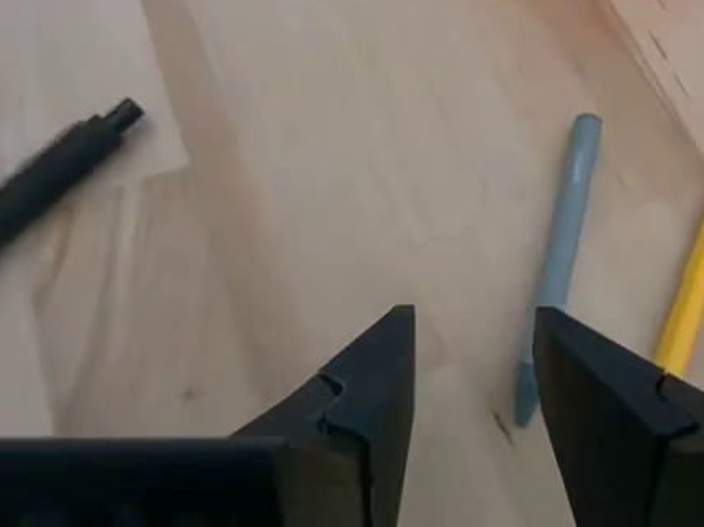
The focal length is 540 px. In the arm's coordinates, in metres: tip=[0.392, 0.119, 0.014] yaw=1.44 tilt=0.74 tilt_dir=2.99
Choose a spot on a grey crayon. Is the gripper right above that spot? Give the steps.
Grey crayon: pixel (585, 141)
Going straight down, the gripper lands at: (471, 350)
Error right in the image ≈ 0.034 m
Error up in the image ≈ 0.060 m
Image right, in the arm's axes = (cos(yaw), sin(yaw)) = (cos(1.44), sin(1.44)) = (0.130, 0.991)
Image up, in the arm's axes = (-sin(yaw), cos(yaw)) = (-0.991, 0.130)
Move = error right * image right + error up * image up = 0.034 * (0.130, 0.991) + 0.060 * (-0.991, 0.130) = (-0.055, 0.041) m
Target = tip + move = (0.392, 0.119) + (-0.055, 0.041) = (0.337, 0.160) m
Length of the move = sqrt((-0.055)^2 + 0.041^2) = 0.069 m
Lined up (within 0.02 m)? 0.069 >= 0.02, so no
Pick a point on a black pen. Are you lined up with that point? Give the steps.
Black pen: pixel (61, 166)
Going straight down, the gripper lands at: (471, 350)
Error right in the image ≈ -0.108 m
Error up in the image ≈ 0.046 m
Image right, in the arm's axes = (cos(yaw), sin(yaw)) = (cos(1.44), sin(1.44)) = (0.130, 0.991)
Image up, in the arm's axes = (-sin(yaw), cos(yaw)) = (-0.991, 0.130)
Move = error right * image right + error up * image up = -0.108 * (0.130, 0.991) + 0.046 * (-0.991, 0.130) = (-0.060, -0.101) m
Target = tip + move = (0.392, 0.119) + (-0.060, -0.101) = (0.332, 0.018) m
Length of the move = sqrt((-0.060)^2 + (-0.101)^2) = 0.117 m
Lined up (within 0.02 m)? 0.117 >= 0.02, so no
